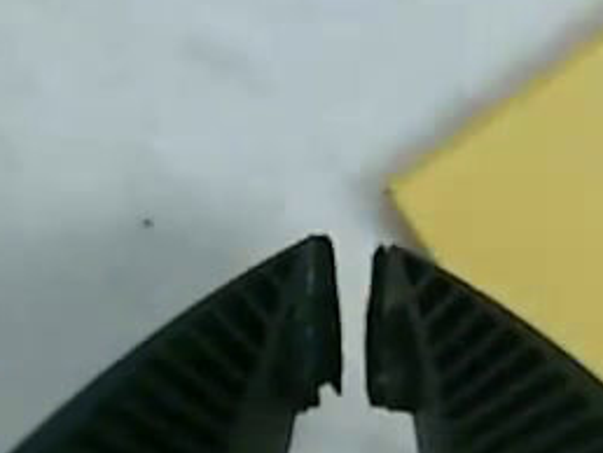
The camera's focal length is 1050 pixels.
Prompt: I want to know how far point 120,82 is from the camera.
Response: About 16.4 centimetres from the camera.

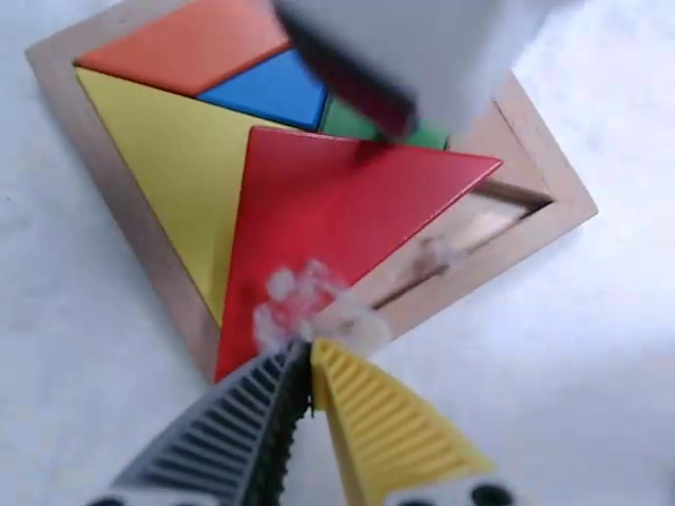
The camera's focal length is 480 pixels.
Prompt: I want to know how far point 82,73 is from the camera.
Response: About 13.1 centimetres from the camera.

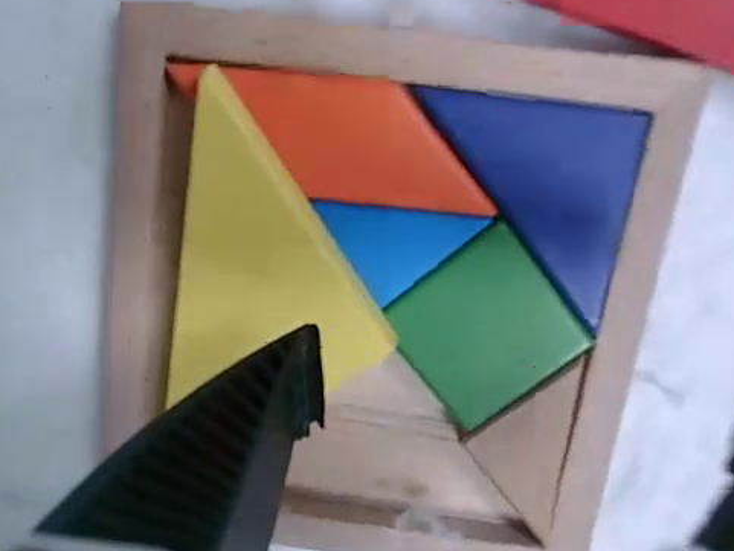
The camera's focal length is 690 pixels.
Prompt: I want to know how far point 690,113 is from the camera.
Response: About 14.3 centimetres from the camera.

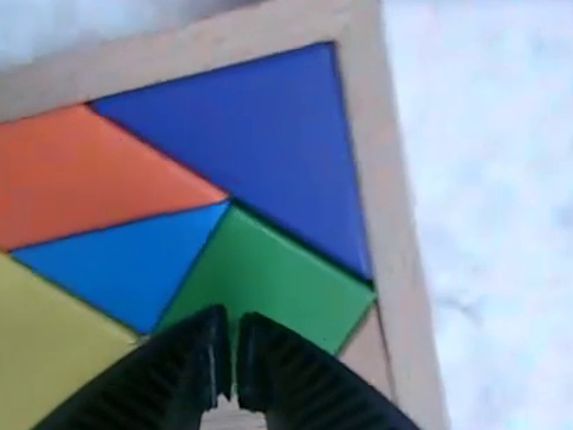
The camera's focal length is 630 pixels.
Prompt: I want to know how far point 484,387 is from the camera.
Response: About 14.6 centimetres from the camera.

